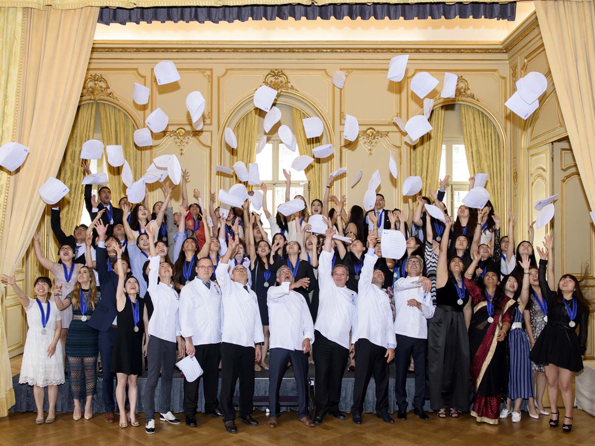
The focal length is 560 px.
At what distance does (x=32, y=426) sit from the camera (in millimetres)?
4851

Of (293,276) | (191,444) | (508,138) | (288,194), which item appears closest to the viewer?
(191,444)

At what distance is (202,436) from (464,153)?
6.00m

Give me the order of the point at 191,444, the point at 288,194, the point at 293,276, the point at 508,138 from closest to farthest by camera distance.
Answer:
the point at 191,444 < the point at 293,276 < the point at 288,194 < the point at 508,138

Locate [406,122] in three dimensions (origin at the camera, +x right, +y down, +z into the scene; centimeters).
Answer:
(159, -147, 826)

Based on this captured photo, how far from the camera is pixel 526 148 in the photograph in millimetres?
7890

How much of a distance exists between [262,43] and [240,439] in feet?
18.5

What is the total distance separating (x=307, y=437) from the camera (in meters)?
4.56

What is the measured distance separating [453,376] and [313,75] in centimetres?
495

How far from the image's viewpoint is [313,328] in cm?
502

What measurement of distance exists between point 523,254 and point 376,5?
2.70m

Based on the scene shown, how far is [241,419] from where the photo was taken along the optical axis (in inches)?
194

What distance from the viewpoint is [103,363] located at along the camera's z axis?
16.4ft

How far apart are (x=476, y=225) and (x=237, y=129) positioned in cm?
400

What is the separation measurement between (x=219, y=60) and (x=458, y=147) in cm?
385

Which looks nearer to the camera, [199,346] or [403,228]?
[199,346]

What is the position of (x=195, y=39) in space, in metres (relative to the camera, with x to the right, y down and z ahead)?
(-1.51, -2.72, 8.37)

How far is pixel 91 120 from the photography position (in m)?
8.47

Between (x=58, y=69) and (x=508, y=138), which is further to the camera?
(x=508, y=138)

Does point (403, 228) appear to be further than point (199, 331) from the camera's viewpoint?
Yes

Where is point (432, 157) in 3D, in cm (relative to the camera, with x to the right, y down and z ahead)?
(201, -97, 837)

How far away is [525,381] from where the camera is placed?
5.01m

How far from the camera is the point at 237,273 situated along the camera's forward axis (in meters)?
4.89
